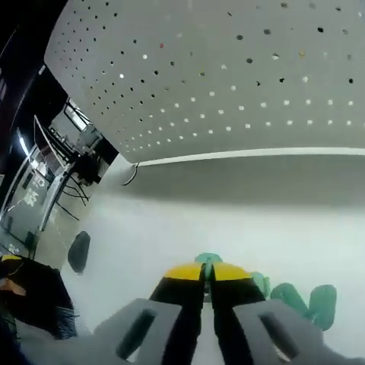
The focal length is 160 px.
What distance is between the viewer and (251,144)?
0.192m

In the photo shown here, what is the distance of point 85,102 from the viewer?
9.43 inches

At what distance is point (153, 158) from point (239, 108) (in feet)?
0.668

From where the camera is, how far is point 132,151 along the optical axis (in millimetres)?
328

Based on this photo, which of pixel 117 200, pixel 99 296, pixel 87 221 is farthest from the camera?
pixel 87 221

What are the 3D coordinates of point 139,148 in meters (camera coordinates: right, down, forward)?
(-0.087, -0.067, 0.308)

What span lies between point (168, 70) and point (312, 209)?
21.4cm

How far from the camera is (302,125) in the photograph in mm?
134

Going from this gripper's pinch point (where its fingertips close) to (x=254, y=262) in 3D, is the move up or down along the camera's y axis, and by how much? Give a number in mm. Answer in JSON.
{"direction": "down", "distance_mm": 18}

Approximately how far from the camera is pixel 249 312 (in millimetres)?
49

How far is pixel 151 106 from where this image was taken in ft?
0.669

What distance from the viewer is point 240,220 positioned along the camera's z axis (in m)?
0.162

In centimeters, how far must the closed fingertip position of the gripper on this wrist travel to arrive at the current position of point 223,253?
3.3

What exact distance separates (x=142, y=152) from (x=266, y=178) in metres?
0.236

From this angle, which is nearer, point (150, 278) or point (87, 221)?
point (150, 278)

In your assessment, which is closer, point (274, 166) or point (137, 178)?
point (274, 166)

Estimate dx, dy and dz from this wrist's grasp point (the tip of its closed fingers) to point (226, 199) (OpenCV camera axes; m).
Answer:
(0.024, -0.038, 0.066)

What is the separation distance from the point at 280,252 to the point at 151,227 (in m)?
0.176

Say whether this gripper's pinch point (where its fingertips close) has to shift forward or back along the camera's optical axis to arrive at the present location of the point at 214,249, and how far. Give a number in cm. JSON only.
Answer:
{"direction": "forward", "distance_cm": 3.5}

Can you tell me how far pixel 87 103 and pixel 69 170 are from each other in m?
0.358

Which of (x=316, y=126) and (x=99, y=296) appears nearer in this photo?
(x=316, y=126)

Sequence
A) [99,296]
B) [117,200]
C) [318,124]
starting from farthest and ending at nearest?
[117,200]
[99,296]
[318,124]

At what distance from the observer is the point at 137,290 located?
6.87 inches

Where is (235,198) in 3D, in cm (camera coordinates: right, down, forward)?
(6.2, 1.9, 18.3)

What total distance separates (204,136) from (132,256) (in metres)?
0.204

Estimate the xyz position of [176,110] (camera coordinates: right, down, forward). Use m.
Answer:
(-0.010, -0.094, 0.194)

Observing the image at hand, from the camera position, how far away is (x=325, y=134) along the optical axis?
0.402 ft
